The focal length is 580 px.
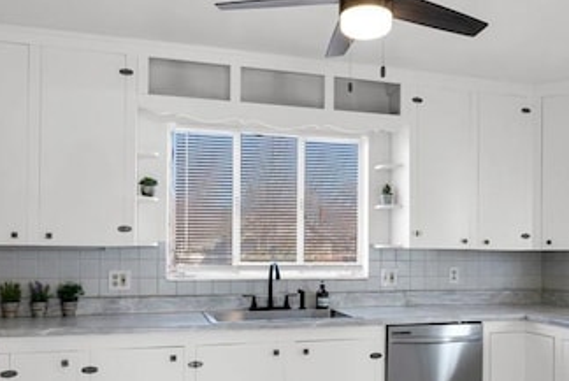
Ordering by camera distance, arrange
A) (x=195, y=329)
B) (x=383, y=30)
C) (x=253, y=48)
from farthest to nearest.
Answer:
(x=253, y=48) → (x=195, y=329) → (x=383, y=30)

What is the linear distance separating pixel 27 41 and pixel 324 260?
219cm

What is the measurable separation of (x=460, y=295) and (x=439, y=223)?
0.67 meters

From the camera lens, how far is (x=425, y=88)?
12.6 ft

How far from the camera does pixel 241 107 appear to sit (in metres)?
3.55

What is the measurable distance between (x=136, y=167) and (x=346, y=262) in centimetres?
157

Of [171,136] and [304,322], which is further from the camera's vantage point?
[171,136]

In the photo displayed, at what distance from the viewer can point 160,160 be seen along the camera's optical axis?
3633mm

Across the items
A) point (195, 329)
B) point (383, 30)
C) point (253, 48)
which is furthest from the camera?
point (253, 48)

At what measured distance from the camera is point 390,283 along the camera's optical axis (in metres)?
3.97

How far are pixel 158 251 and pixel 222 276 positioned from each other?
422 mm

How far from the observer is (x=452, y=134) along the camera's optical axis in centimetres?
387

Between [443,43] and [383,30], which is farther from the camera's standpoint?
[443,43]

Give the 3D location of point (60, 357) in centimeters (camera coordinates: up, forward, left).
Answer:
(-82, 280, 109)

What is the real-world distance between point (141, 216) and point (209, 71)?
3.18ft

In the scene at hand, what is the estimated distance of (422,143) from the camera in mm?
3819

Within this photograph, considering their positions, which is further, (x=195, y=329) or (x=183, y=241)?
(x=183, y=241)

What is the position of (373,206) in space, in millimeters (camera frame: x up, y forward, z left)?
(-116, 3988, -622)

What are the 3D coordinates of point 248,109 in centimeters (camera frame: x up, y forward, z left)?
(48, 356, 21)

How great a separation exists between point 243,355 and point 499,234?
201cm

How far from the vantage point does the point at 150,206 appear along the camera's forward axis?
3594 mm

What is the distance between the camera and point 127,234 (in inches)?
128

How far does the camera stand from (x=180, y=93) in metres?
3.50
